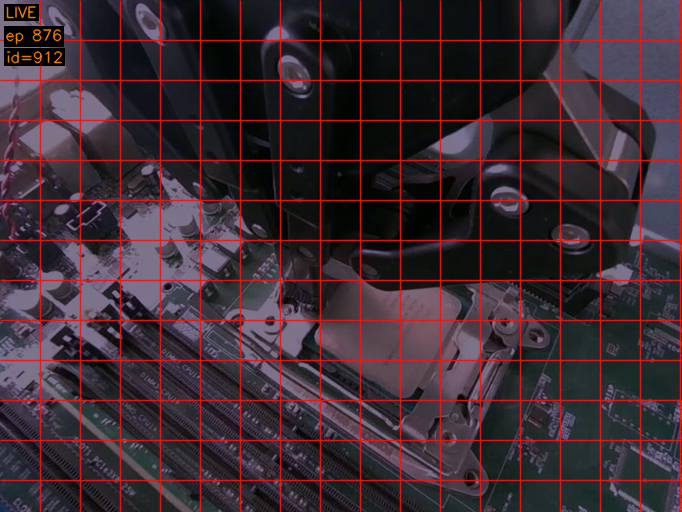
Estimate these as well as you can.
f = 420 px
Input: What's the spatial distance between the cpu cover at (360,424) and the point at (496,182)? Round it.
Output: 9 cm.
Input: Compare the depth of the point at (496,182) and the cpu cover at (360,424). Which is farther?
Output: The cpu cover at (360,424).
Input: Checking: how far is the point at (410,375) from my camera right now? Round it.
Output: 14 cm.
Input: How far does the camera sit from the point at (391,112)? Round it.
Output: 7 cm.
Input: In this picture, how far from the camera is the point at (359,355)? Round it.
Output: 14 cm.
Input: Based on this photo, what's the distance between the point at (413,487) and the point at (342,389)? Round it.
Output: 4 cm.
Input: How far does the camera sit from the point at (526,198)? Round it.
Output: 7 cm.
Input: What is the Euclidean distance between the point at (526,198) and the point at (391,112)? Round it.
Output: 3 cm.
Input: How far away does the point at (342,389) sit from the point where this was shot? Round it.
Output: 14 cm.
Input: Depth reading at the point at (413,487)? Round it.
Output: 13 cm.
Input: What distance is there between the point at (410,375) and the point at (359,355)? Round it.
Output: 2 cm.
